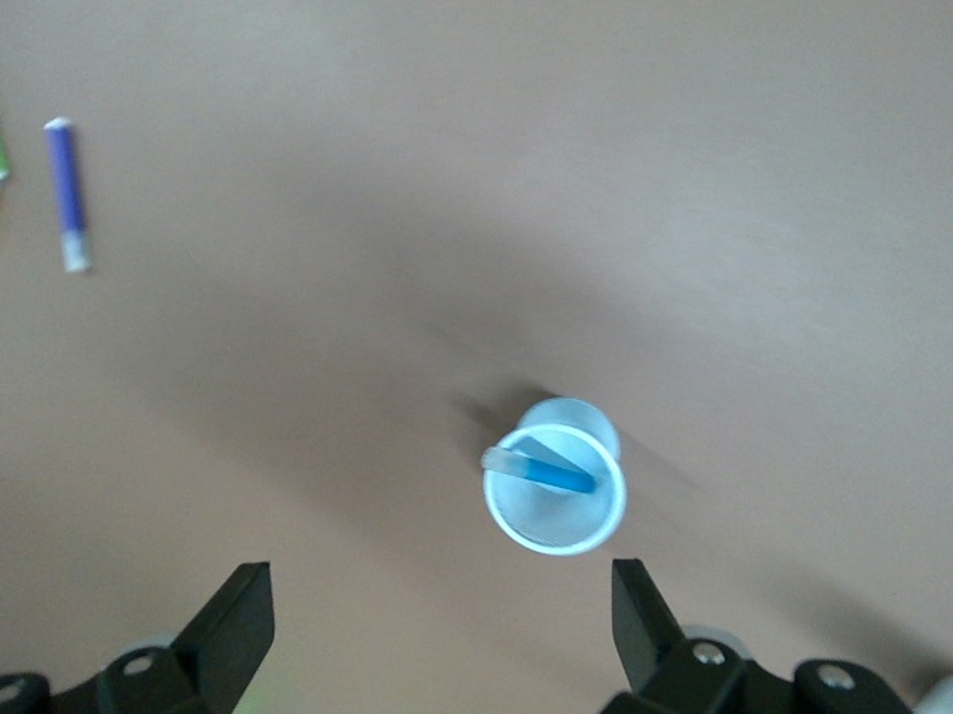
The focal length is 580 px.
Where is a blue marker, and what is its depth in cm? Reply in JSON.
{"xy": [78, 261], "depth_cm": 53.3}
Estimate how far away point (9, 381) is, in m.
0.586
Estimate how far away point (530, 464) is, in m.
0.386
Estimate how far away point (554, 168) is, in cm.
42.8
